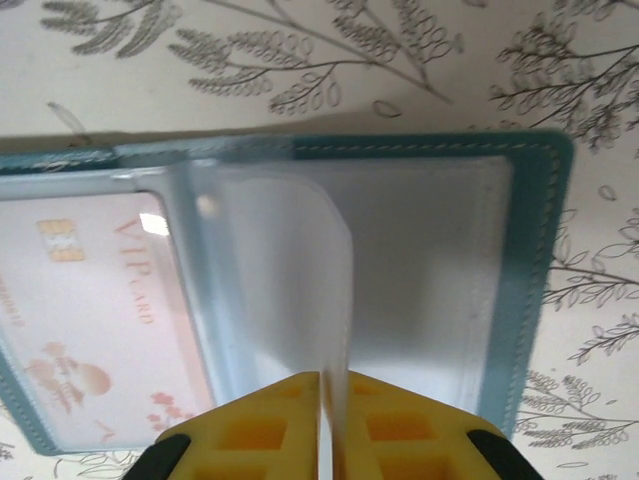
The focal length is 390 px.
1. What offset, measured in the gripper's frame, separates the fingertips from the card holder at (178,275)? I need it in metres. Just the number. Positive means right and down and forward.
-0.040, -0.018, +0.023
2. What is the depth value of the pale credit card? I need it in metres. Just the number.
0.116
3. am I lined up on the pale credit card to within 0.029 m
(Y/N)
N
